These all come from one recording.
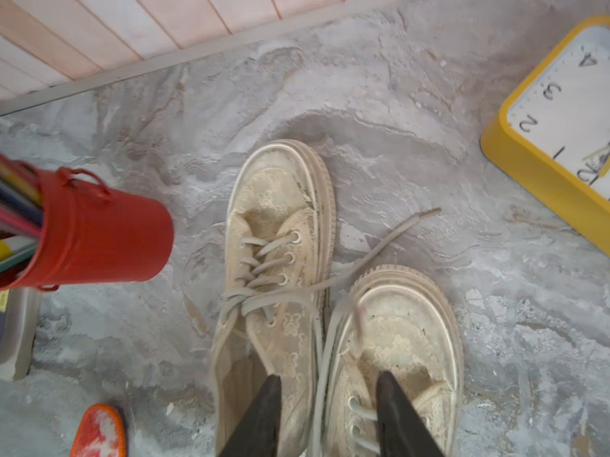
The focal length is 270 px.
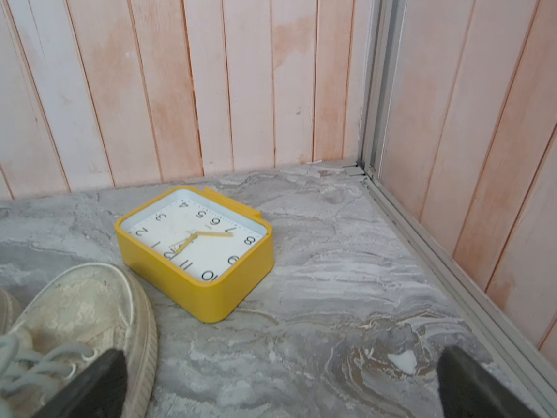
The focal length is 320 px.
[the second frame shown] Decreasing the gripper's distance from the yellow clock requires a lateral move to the left.
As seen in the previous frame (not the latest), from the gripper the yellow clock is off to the right.
